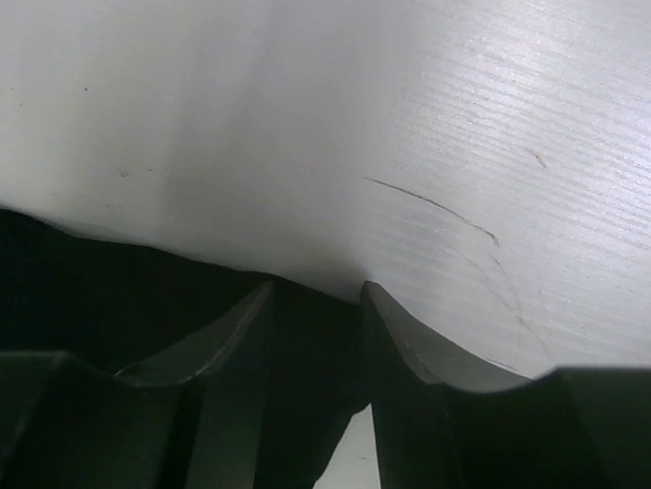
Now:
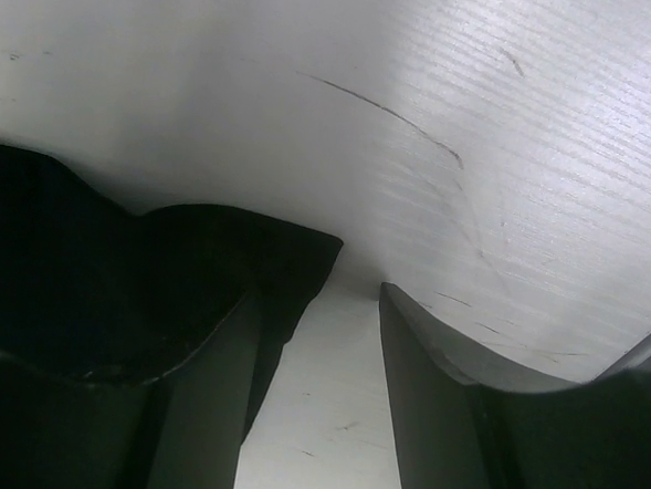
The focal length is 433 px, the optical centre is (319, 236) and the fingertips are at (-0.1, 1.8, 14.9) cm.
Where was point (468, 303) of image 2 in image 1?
[512, 367]
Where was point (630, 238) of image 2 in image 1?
out of view
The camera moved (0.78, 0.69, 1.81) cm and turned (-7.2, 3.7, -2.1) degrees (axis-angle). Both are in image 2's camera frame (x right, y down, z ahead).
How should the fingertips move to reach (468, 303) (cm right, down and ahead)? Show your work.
In image 1: (512, 367)
Lens distortion: small
With the camera's turn undone = (512, 367) rotated by (7.2, -3.7, 2.1) degrees = (471, 313)
Shift in y = 313 - 303 = 10 px
Pixels from centre = 313 - 236 = 77 px
Depth = (focal length · move down - pixels from centre · move ahead) / shift = (433 · 0.69 - 77 · 1.81) / 10 = (298.77 - 139.37) / 10 = 159.4 / 10 = 15.9 cm
Right of the camera = (x - centre x) · depth / focal length = (468 - 319) · 15.9 / 433 = 5.5 cm
Down from the camera = (y - centre y) · depth / focal length = (303 - 236) · 15.9 / 433 = 2.5 cm
From the fingertips = (right, down, depth) - fingertips = (5.5, 2.5, 15.9) - (-0.1, 1.8, 14.9) = (5.6, 0.7, 1.0) cm
Is that point where the fingertips would close? no
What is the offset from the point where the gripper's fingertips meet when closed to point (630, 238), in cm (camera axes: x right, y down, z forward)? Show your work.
In image 1: out of view, so can't triangulate
Depth ≈ 13.7 cm
Right of the camera ≈ 10.0 cm
Down from the camera ≈ 0.1 cm
From the fingertips = (right, down, depth) - fingertips = (10.0, 0.1, 13.7) - (-0.1, 1.8, 14.9) = (10.1, -1.7, -1.2) cm
Is that point where the fingertips would close? no
